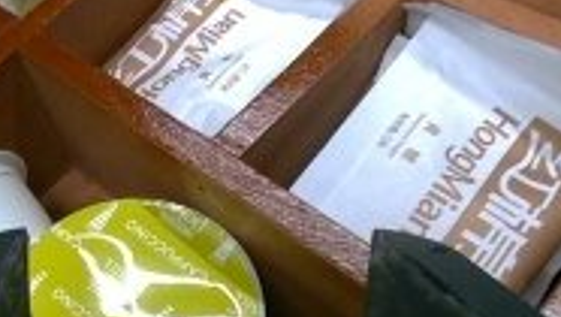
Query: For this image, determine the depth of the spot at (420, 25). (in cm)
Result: The depth is 15.4 cm.
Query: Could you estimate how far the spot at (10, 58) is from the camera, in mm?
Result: Approximately 149 mm.
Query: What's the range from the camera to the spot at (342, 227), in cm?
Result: About 12.1 cm from the camera.
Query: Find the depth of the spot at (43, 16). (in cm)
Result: About 15.4 cm.
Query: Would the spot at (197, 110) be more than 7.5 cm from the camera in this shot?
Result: Yes.
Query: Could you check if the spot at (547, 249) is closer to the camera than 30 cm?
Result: Yes.
